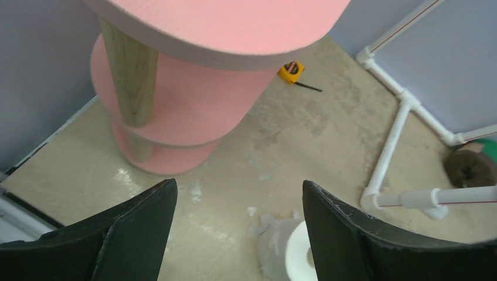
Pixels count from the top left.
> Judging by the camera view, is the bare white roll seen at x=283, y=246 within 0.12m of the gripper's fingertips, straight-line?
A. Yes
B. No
B
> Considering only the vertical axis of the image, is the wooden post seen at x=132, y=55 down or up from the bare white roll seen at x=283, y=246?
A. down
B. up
B
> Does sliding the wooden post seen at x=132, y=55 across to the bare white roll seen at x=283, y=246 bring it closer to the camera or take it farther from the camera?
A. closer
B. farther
B
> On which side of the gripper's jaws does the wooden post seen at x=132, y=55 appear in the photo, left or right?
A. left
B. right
A
